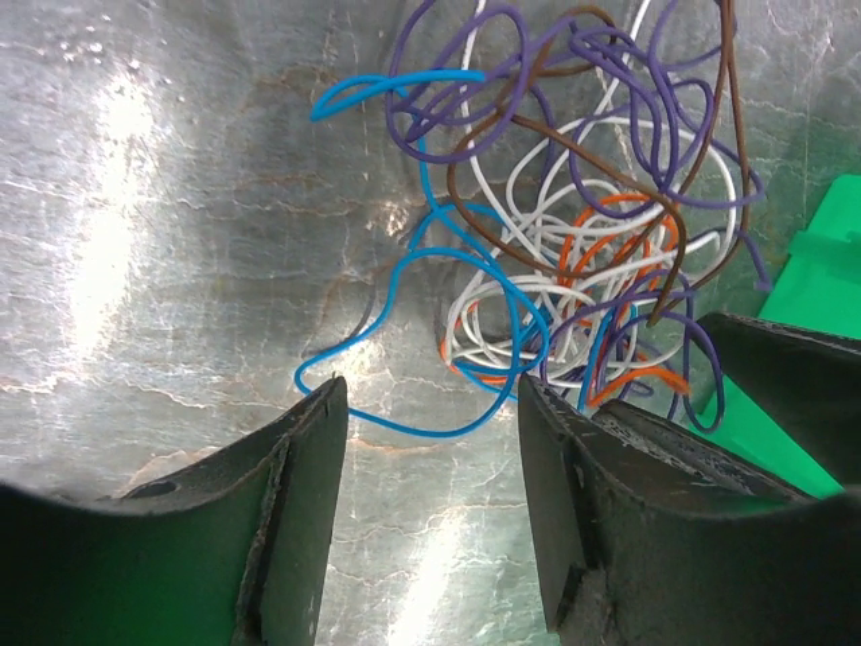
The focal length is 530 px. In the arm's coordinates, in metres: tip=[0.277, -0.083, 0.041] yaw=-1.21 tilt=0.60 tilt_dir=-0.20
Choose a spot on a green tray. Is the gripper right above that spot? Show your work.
Green tray: pixel (817, 290)
Spot straight below the gripper: (397, 347)
Gap right in the image ≈ 0.172 m
Gap up in the image ≈ 0.007 m
Image right, in the arm's axes = (cos(yaw), sin(yaw)) = (cos(-1.21), sin(-1.21)) = (0.353, -0.936)
Image up, in the arm's axes = (-sin(yaw), cos(yaw)) = (0.936, 0.353)
Move = gap right × image right + gap up × image up = 0.172 × (0.353, -0.936) + 0.007 × (0.936, 0.353) = (0.067, -0.159) m
New position = tip + move = (0.277, -0.083) + (0.067, -0.159) = (0.344, -0.242) m
Length of the move = √(0.067² + (-0.159)²) = 0.173 m
Lined up (within 0.02 m)? 0.173 ≥ 0.02, so no
